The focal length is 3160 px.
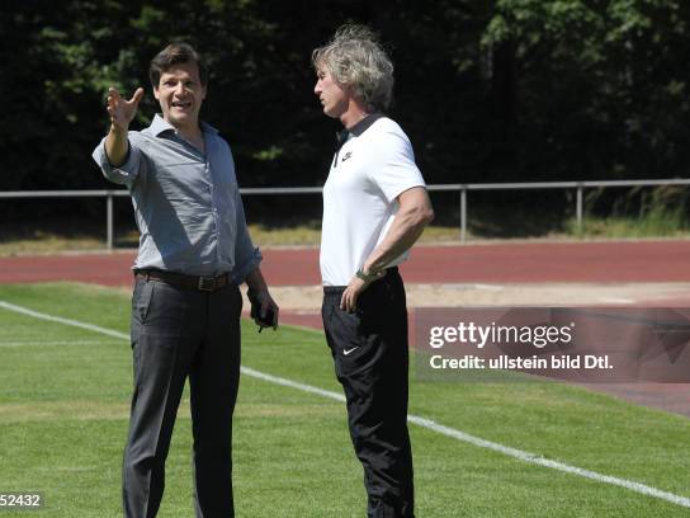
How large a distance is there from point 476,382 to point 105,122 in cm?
4497

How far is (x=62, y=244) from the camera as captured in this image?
6344 centimetres

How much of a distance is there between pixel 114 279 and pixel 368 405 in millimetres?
38871

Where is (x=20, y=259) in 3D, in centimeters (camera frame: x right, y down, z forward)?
(-608, 1, 5922)

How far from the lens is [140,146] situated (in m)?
12.7

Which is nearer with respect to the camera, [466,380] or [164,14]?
[466,380]

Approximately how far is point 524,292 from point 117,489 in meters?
26.3

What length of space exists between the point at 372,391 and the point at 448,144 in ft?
208

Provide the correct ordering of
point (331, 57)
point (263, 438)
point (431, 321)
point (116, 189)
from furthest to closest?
point (116, 189) → point (431, 321) → point (263, 438) → point (331, 57)

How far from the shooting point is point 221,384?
1320 centimetres

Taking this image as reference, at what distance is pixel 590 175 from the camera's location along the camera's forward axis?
7744 centimetres

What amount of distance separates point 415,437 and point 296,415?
199 centimetres

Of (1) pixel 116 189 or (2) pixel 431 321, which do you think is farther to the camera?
(1) pixel 116 189

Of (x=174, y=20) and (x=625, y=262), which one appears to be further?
(x=174, y=20)

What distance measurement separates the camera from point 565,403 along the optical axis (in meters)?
23.6

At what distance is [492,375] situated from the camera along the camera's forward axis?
26844mm

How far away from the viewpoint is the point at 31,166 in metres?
68.8

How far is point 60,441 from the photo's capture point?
65.4 ft

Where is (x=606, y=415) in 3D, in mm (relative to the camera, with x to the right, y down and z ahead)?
(1851, 1107, 22312)

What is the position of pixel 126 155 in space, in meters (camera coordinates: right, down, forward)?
(-0.85, -0.40, 12.27)

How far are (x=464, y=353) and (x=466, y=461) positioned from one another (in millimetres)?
12340

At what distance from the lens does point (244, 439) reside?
20016mm

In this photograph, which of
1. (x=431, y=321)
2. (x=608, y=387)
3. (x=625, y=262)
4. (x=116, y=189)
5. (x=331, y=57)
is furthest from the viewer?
(x=116, y=189)
